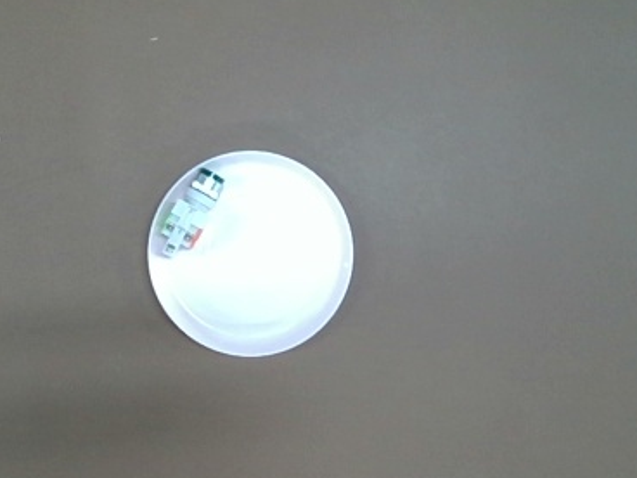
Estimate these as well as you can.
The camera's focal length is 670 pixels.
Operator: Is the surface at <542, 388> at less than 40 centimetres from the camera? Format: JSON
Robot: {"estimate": false}
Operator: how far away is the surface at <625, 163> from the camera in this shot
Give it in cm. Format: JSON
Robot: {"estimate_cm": 65.8}
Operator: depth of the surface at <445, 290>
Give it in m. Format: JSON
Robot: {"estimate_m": 0.639}
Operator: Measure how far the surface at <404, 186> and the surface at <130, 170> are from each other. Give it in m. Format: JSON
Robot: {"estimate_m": 0.251}
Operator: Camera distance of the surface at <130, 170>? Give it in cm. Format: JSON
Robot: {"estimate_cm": 60.6}
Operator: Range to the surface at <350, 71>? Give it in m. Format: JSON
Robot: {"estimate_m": 0.627}
